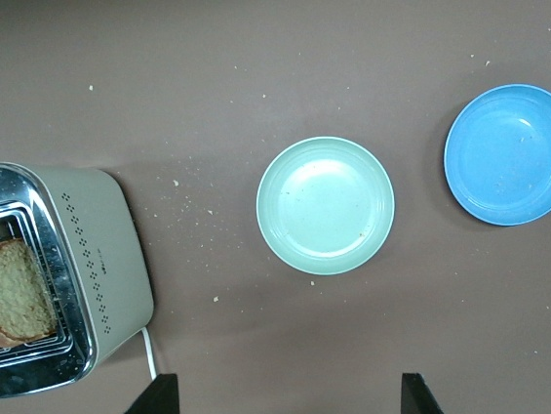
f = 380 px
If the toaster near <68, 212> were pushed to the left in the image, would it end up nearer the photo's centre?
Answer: no
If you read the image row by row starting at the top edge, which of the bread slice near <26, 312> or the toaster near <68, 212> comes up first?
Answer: the toaster
